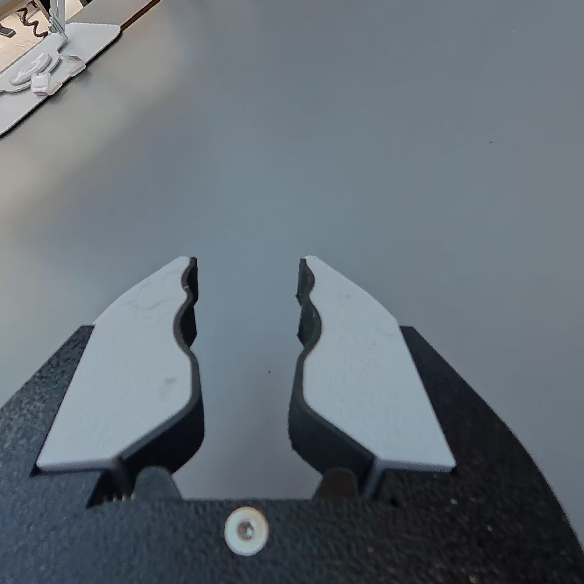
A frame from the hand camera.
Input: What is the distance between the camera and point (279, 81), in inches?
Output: 11.4 inches
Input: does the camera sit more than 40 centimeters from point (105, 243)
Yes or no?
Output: no
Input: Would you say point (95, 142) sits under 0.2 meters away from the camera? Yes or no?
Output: no
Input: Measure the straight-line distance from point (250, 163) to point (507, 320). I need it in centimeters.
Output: 18.0 centimeters
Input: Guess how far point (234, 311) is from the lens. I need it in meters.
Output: 0.191 meters
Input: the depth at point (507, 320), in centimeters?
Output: 16.3 centimeters
